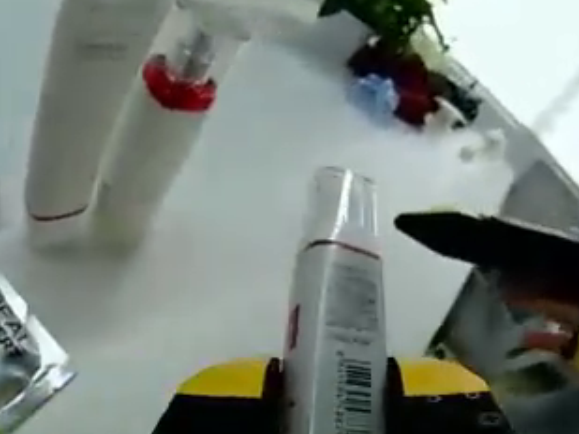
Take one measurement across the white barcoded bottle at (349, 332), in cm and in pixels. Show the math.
Actual span ≈ 3.0 cm
Opposite edges: (287, 332), (385, 332)
Span in pixels = 385 - 287 = 98 px
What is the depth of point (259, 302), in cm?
29.6
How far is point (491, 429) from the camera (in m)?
0.065
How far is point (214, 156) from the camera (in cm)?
39.4
